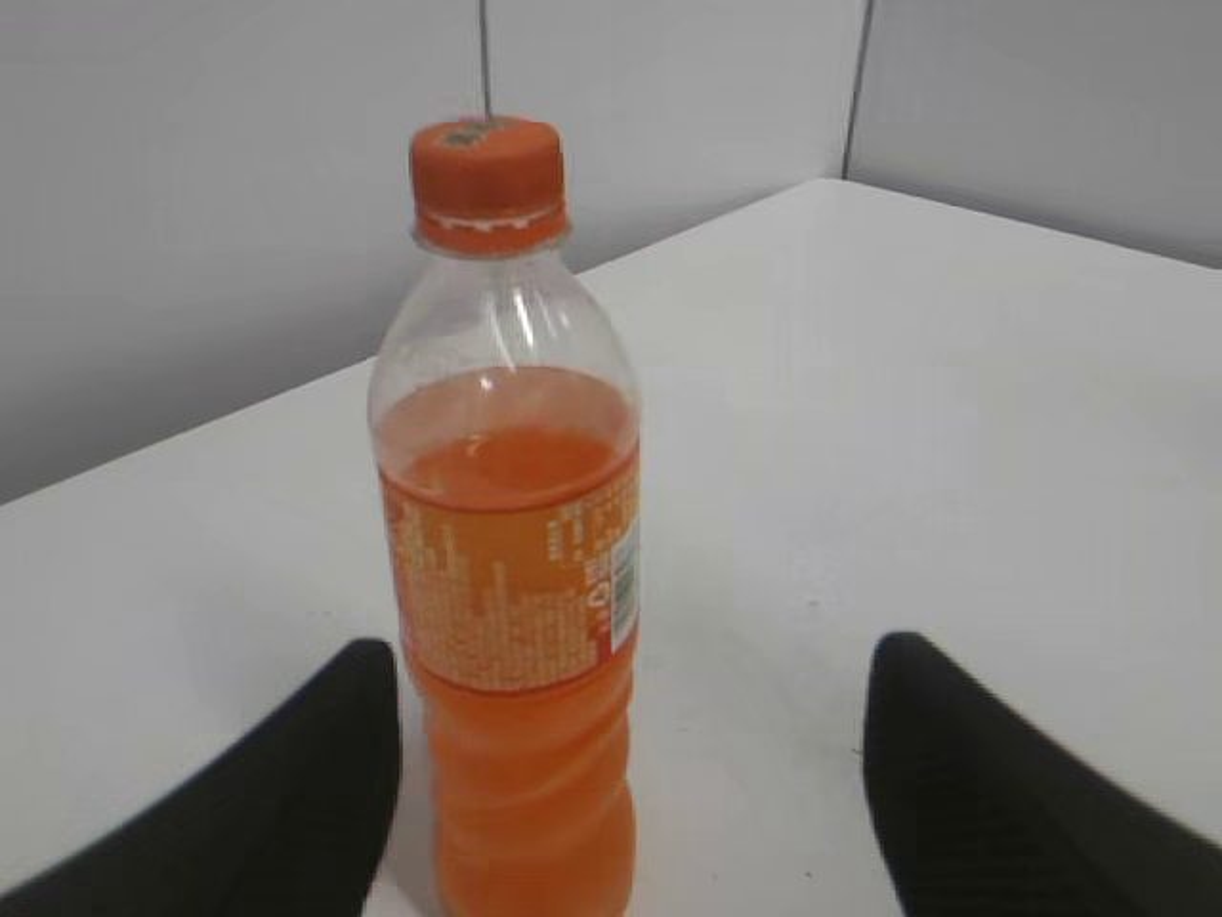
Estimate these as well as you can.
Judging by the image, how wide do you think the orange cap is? 1.1 in
